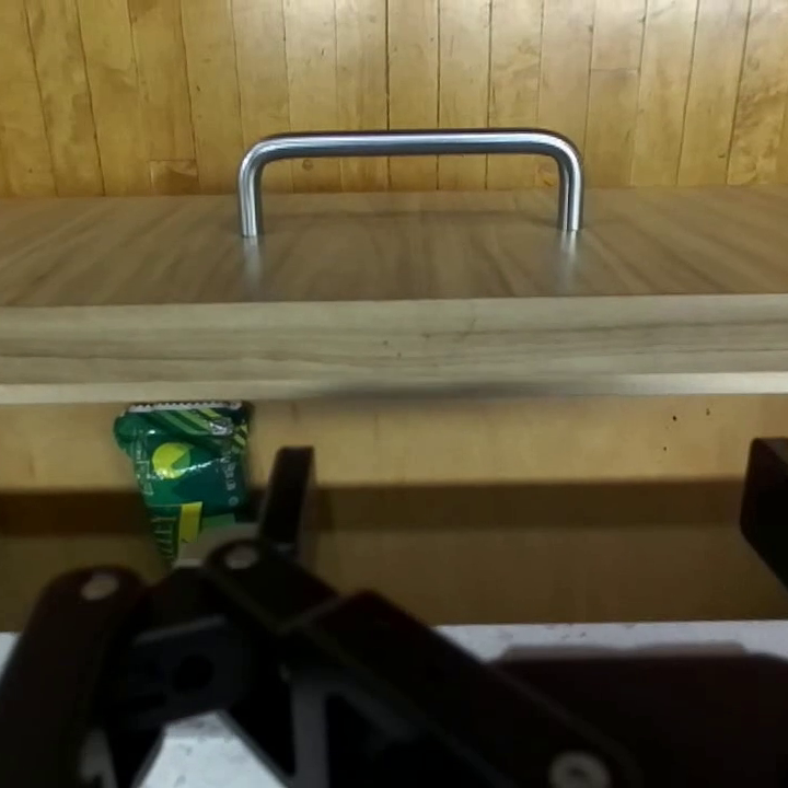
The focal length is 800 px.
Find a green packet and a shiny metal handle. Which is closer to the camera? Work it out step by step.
Green packet: at (181, 439), depth ≈ 30.1 cm
Shiny metal handle: at (448, 140), depth ≈ 26.8 cm
Comparison: 26.8 < 30.1
Closer: shiny metal handle
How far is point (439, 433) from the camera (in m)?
0.309
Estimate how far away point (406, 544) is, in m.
0.325
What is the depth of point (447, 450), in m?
0.312
